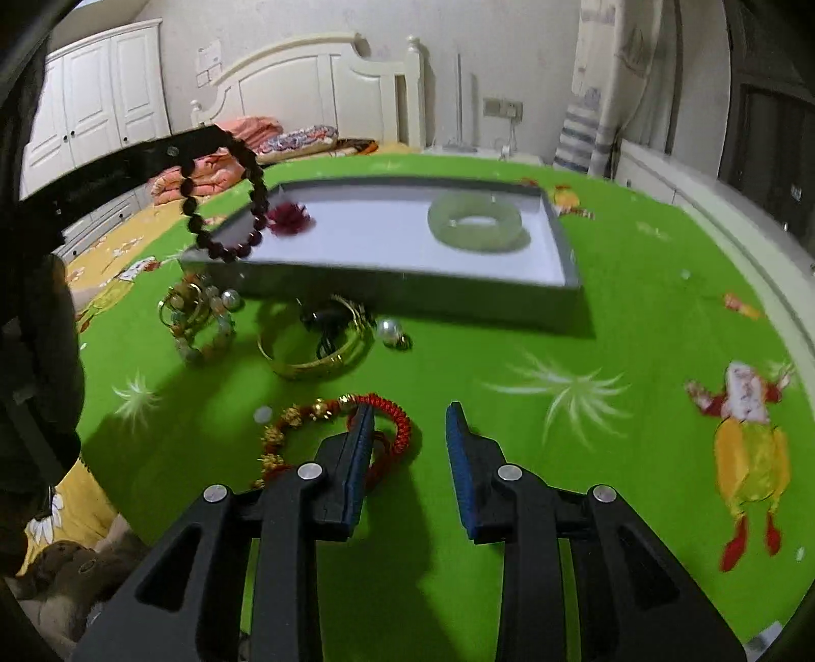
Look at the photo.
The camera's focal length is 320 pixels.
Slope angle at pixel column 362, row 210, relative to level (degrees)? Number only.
2
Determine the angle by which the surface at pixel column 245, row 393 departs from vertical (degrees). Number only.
90
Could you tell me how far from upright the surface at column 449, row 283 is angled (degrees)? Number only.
2
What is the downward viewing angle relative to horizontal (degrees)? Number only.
44
